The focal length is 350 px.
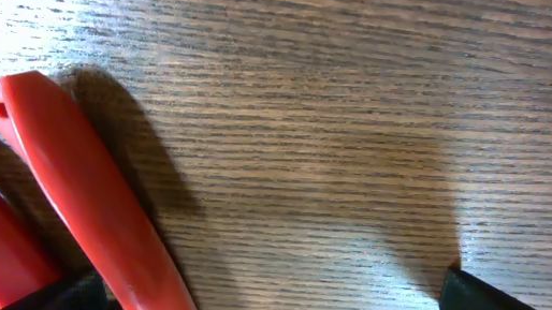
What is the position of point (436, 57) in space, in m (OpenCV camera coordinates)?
(0.034, -0.021, 0.074)

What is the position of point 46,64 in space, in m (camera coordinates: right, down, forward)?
(-0.052, -0.020, 0.077)

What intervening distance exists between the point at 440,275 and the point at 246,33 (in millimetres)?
81

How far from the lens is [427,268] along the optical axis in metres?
0.095

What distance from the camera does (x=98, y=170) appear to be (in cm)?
7.3

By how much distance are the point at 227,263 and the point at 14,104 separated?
62 millimetres

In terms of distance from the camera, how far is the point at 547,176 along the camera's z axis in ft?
0.273

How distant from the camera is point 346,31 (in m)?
0.072

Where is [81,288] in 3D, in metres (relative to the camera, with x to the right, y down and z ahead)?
(-0.047, 0.032, 0.083)

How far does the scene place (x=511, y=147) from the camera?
81mm

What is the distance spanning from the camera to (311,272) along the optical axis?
0.097 metres

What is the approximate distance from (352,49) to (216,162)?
4.1cm

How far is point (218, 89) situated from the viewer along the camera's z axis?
78mm

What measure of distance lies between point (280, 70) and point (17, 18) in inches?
2.26

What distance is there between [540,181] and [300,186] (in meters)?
0.058

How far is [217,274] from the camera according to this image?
0.322 ft

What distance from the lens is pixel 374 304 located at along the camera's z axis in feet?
0.330

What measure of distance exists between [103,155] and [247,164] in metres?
0.032
